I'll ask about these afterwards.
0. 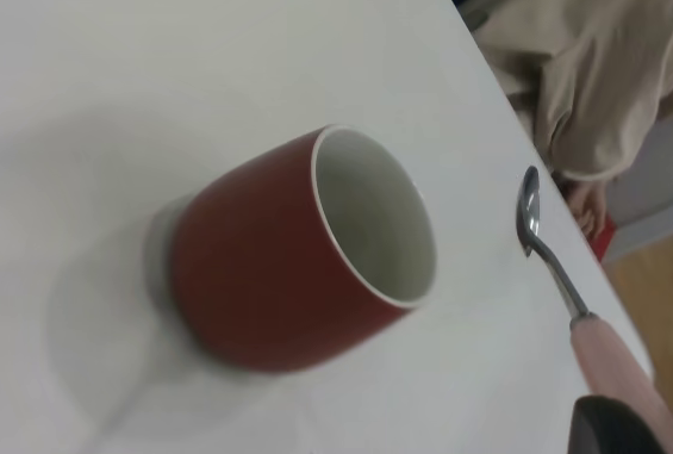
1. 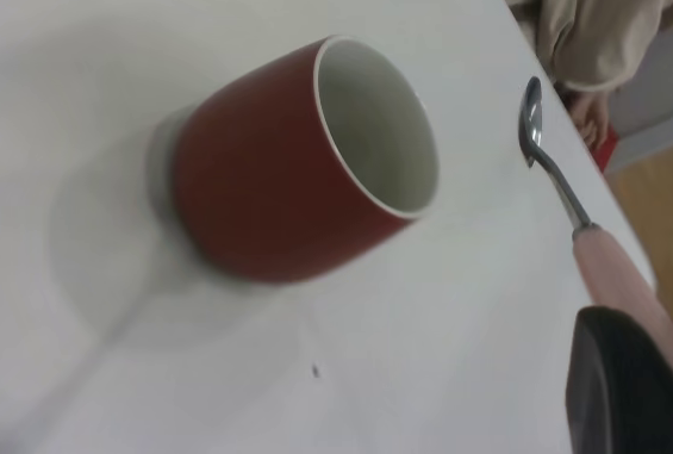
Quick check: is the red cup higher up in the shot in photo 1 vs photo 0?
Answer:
Yes.
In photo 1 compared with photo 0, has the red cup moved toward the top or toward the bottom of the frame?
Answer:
Toward the top.
